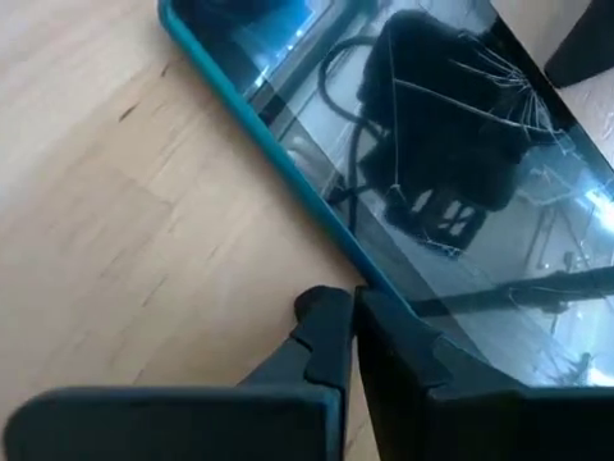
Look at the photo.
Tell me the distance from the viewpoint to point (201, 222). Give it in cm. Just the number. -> 10
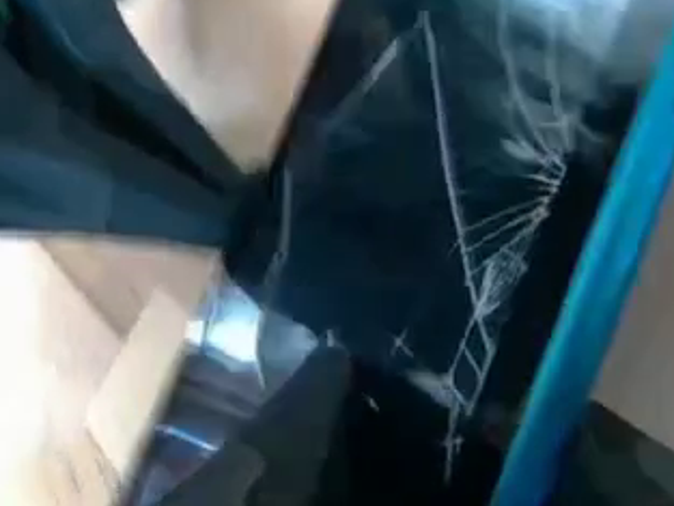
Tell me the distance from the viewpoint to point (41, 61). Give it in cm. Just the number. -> 17
